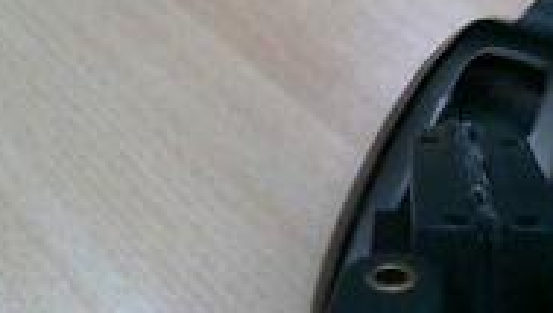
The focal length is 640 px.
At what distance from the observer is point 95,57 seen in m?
0.175

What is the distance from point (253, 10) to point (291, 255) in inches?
2.81

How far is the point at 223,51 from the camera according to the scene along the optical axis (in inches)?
6.58

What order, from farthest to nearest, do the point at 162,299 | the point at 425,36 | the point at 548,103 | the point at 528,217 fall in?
the point at 425,36 > the point at 162,299 > the point at 548,103 > the point at 528,217

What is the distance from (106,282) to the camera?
140mm

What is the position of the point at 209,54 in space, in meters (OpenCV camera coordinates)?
(-0.016, -0.026, 0.168)

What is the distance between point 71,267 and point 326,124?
0.062 metres

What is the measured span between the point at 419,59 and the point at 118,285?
0.275ft

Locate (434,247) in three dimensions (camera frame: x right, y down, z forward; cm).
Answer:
(1.9, 1.1, 7.5)

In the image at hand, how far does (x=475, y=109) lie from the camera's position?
11.2cm

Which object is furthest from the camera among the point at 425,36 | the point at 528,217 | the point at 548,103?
the point at 425,36

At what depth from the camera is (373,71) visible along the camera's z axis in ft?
0.504

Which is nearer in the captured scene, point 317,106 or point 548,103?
point 548,103

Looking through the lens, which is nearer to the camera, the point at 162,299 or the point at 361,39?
the point at 162,299

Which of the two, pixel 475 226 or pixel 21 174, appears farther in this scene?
pixel 21 174

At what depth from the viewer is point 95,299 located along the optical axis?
139mm

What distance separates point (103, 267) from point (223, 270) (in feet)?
0.084

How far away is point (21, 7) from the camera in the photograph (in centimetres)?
19.1

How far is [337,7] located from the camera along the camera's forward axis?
167mm

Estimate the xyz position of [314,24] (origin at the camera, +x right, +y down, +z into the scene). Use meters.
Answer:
(0.010, -0.034, 0.165)

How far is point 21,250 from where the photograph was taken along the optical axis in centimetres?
14.9
